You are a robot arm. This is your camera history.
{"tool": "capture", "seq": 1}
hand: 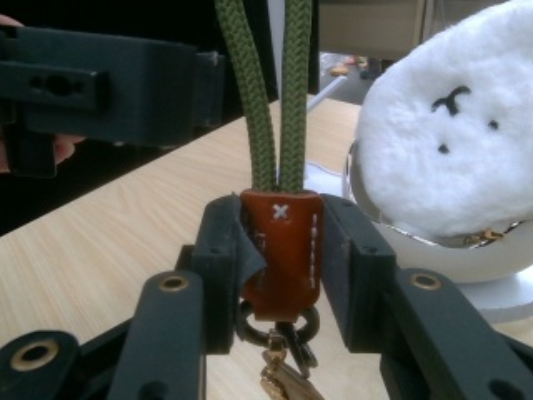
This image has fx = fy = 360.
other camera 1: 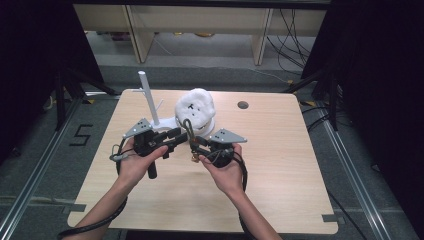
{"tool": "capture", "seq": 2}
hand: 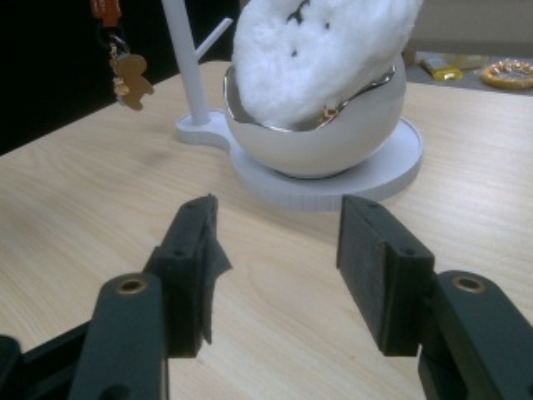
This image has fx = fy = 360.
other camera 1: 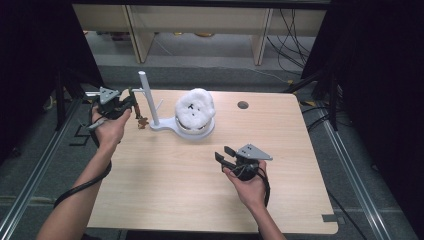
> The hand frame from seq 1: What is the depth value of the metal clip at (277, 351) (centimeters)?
Somewhere near 9.7 cm.
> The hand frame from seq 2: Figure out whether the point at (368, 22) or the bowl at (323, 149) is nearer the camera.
The point at (368, 22), by the look of it.
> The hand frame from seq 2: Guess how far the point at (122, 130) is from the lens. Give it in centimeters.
It's 43.7 cm away.
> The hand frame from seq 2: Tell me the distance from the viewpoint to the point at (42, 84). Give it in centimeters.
It's 59.7 cm away.
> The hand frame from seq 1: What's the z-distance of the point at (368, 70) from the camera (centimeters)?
The camera is 246.3 cm from the point at (368, 70).
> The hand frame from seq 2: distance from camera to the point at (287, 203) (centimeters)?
That's 28.3 cm.
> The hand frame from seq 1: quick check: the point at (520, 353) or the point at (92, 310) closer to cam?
That's the point at (520, 353).
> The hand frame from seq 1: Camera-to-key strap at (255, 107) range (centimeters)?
I'd say 8.1 cm.
